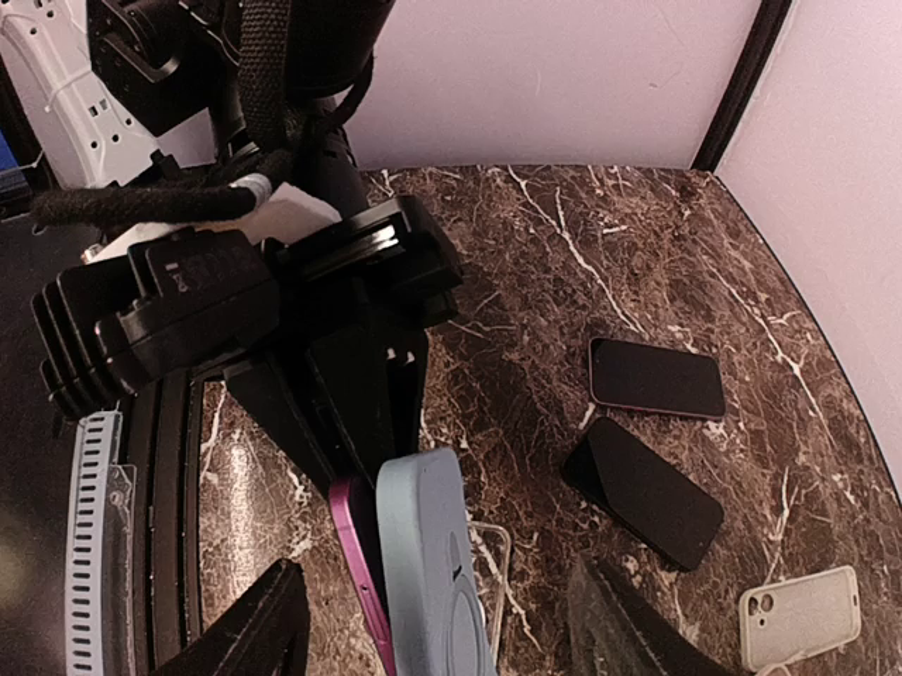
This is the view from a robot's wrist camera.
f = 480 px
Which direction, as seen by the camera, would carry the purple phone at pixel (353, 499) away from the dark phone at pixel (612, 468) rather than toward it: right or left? left
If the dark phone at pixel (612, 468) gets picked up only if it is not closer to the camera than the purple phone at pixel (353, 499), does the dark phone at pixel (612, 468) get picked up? yes
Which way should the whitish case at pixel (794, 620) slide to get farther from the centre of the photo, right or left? right
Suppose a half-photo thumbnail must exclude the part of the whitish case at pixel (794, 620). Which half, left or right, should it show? left
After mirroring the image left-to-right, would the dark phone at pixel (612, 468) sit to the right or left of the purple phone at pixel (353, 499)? left
